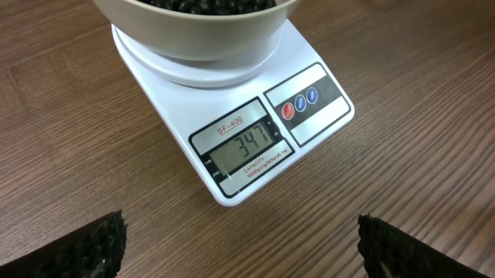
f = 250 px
the bowl at pixel <188, 37> is the destination; in depth from the camera, the scale at pixel <251, 107> goes closer
Sliding the bowl at pixel <188, 37> over to the scale at pixel <251, 107> would move it in the image in this vertical direction: down.
In this shot, the vertical image direction of the display with respect to the bowl at pixel <188, 37> is down.
